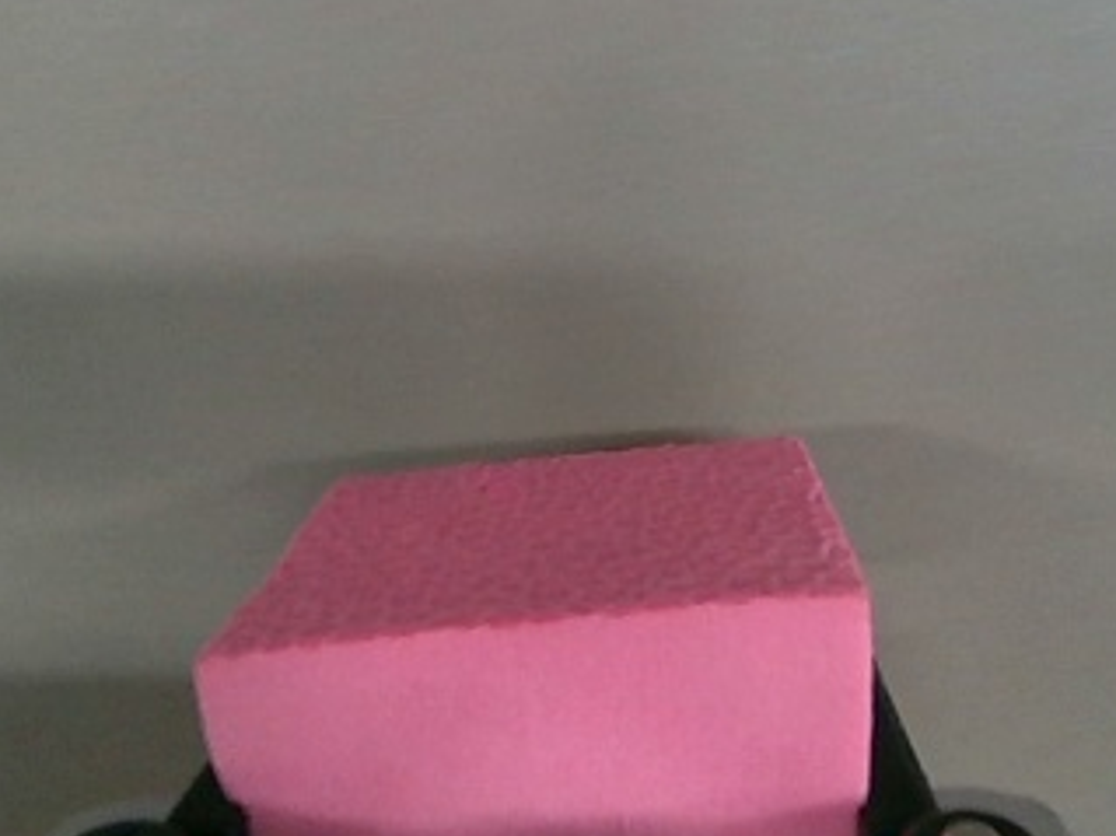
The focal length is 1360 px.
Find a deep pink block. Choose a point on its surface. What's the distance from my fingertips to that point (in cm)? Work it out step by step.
Where the fingertips would meet: at (577, 711), depth ≈ 16.4 cm
Deep pink block: at (537, 711), depth ≈ 11.3 cm
Forward = object depth - fingertip depth = 11.3 - 16.4 = -5.1 cm
Right of the fingertips ≈ 0.0 cm
Down from the fingertips ≈ -1.8 cm
Total distance = √(forward² + right² + down²) = √((-5.1)² + 0.0² + (-1.8)²) = 5.4 cm
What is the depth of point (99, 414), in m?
0.206
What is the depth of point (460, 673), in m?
0.113
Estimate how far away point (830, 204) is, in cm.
20.0
